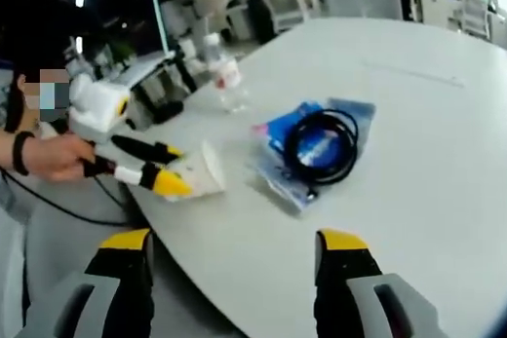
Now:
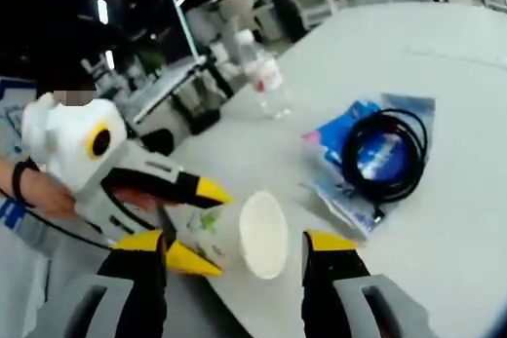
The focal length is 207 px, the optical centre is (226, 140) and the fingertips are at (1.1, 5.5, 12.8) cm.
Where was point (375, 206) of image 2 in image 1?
[310, 186]
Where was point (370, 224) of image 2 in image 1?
[305, 201]
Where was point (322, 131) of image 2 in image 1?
[270, 124]
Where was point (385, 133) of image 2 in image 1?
[325, 130]
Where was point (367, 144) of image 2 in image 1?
[307, 137]
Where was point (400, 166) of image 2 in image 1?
[334, 156]
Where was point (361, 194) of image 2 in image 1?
[298, 177]
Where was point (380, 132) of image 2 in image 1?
[321, 129]
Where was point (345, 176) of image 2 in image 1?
[285, 162]
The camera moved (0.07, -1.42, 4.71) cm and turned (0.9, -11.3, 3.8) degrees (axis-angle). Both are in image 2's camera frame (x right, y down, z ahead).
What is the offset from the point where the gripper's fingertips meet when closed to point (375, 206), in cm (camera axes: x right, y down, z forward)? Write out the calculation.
In image 1: (310, 186)
Lens distortion: too large to triangulate
Depth ≈ 15.4 cm
Right of the camera ≈ 14.4 cm
Down from the camera ≈ 6.3 cm
Offset = (right, down, depth) − fingertips = (14.4, 6.3, 15.4) − (1.1, 5.5, 12.8) = (13.3, 0.8, 2.6) cm
Is that point where the fingertips would close? no
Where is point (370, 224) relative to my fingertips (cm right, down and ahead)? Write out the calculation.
In image 1: (305, 201)
Lens distortion: too large to triangulate
Depth ≈ 14.6 cm
Right of the camera ≈ 13.4 cm
Down from the camera ≈ 7.8 cm
Offset = (right, down, depth) − fingertips = (13.4, 7.8, 14.6) − (1.1, 5.5, 12.8) = (12.3, 2.3, 1.8) cm
Is that point where the fingertips would close? no
